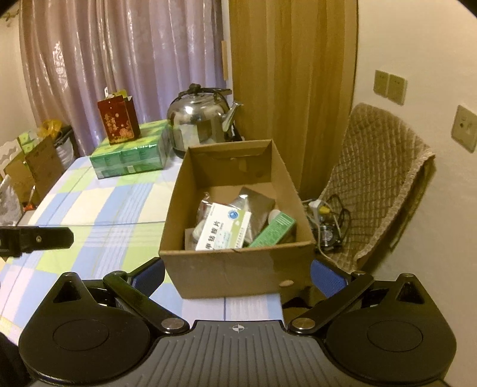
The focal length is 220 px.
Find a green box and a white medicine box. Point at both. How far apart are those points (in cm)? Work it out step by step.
Green box: pixel (273, 231), depth ≈ 35.2 cm
White medicine box: pixel (224, 231), depth ≈ 36.7 cm
Difference in the image plane ≈ 7.9 cm
Depth difference = 36.7 - 35.2 = 1.5 cm
Distance = √(difference in the image plane² + depth difference²) = √(7.9² + 1.5²) = 8.0 cm
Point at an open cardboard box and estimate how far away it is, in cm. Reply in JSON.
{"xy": [227, 268], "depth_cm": 30.1}
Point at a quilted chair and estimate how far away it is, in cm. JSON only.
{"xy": [376, 185], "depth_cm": 61.4}
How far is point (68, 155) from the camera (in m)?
1.375
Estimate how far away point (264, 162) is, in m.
0.563
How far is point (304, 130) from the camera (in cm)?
86.6
